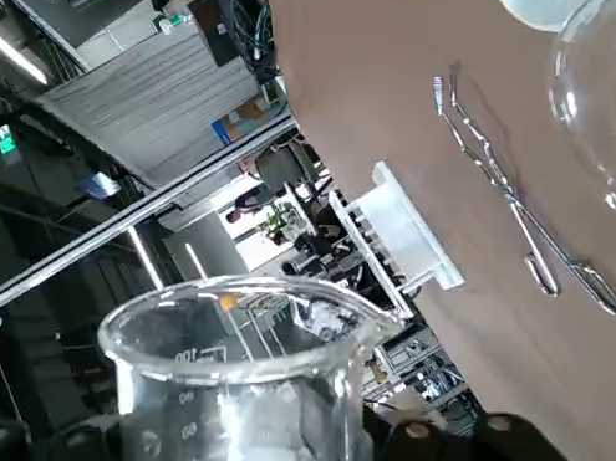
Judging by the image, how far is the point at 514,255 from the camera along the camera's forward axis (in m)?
0.50

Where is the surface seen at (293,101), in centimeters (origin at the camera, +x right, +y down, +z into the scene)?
(-3.7, -32.0, 117.6)

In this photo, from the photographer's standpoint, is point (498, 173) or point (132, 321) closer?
point (132, 321)

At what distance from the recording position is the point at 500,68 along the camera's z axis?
0.33 metres

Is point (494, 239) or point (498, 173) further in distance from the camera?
point (494, 239)

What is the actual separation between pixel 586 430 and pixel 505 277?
0.22 meters

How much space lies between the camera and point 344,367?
11.9 centimetres

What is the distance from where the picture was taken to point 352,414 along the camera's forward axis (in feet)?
0.40

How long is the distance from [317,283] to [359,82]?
524 mm

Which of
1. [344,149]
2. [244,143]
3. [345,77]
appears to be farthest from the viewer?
[244,143]

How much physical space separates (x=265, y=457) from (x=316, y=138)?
3.546 feet

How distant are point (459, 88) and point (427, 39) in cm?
5.1

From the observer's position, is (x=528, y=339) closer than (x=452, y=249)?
Yes

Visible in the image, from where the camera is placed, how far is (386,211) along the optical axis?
75.2cm

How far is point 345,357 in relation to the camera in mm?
120

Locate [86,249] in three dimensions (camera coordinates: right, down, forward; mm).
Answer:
(-596, 50, 1276)

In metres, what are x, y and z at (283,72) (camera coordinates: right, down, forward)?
(-0.057, -0.362, 1.083)

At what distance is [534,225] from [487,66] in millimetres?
148

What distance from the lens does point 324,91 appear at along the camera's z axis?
834 mm

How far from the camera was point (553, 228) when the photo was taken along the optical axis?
39.6 centimetres

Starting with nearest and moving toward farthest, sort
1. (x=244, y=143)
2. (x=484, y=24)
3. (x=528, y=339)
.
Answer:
(x=484, y=24) < (x=528, y=339) < (x=244, y=143)

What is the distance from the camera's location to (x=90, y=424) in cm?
12.4

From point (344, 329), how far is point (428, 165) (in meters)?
0.46
